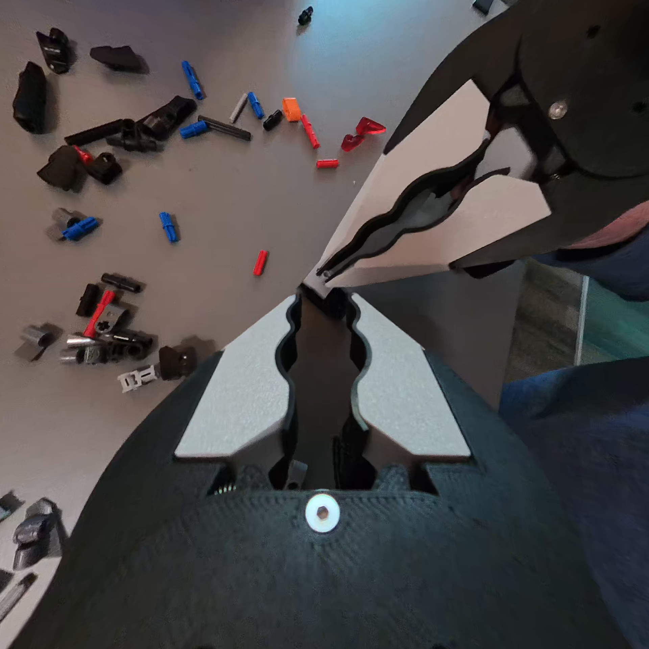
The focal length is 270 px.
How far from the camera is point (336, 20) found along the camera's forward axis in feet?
0.727

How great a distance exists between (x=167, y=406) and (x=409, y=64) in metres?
0.317

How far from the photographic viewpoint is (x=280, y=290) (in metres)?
0.163

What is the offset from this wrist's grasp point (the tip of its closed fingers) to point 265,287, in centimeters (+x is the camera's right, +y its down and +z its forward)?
(-3.5, -0.6, 1.0)

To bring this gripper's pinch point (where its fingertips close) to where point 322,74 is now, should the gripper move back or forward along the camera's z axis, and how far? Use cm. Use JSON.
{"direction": "forward", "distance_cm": 5.5}

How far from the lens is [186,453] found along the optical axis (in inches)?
2.47

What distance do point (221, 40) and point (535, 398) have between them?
34.5cm

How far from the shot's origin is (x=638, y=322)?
1.782m

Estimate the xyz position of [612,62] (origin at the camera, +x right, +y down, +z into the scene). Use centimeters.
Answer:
(9.7, -8.8, 9.1)

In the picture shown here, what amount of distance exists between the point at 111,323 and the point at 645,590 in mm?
247

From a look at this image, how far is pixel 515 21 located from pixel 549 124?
0.040 metres

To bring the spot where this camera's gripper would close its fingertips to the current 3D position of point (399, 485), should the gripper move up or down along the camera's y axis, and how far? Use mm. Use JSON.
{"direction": "down", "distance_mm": 49}

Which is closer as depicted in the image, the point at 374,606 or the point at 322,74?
the point at 374,606

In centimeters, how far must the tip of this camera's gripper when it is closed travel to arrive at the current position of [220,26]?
20.9

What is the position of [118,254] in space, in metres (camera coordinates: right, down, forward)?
(-0.108, -0.037, 0.143)

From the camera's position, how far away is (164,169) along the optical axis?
0.522 ft

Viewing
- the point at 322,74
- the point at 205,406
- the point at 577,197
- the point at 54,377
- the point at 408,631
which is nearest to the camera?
the point at 408,631

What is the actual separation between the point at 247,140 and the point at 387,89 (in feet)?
0.434

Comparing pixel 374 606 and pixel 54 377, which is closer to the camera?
pixel 374 606

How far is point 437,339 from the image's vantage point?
7.35 inches

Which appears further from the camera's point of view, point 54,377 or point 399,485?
point 54,377

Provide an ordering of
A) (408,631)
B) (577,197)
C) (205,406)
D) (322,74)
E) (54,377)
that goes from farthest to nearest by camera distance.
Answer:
1. (322,74)
2. (54,377)
3. (577,197)
4. (205,406)
5. (408,631)

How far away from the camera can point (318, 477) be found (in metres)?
0.148

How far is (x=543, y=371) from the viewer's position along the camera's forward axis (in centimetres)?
149.5

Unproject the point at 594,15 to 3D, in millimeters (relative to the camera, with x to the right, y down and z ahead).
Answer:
(90, -103, 91)

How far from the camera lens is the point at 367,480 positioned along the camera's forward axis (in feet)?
0.493

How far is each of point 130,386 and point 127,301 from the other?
0.044 meters
